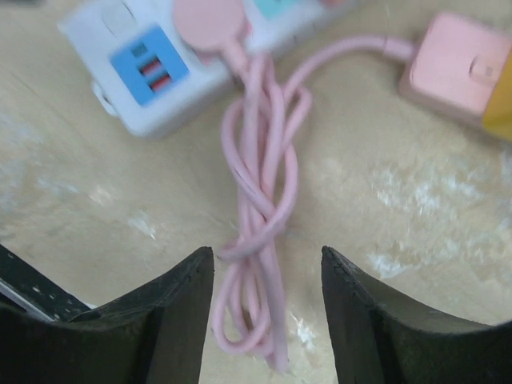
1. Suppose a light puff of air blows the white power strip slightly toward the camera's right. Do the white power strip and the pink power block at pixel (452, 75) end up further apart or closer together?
closer together
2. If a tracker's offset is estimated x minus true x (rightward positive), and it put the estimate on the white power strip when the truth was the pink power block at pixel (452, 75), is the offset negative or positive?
negative
